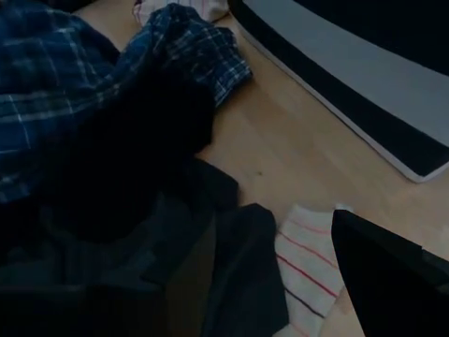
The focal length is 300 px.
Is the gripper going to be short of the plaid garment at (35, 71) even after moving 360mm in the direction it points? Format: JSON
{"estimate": false}
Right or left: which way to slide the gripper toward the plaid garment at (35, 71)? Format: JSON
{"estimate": "left"}
